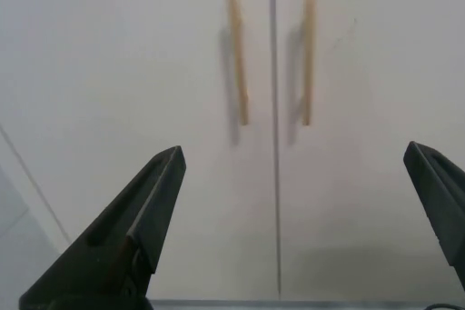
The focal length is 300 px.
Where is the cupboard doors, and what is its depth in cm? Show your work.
Pixel: (148, 109)
Opposite edges: (16, 149), (272, 149)
Size in pixels = 272 - 16 = 256 px
Physical size: about 36.8 cm
Depth = focal length * physical size / size in pixels = 300 * 36.8 / 256 = 43.1 cm
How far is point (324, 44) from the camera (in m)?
0.345
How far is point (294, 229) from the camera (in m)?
0.537
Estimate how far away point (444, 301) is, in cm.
68.9
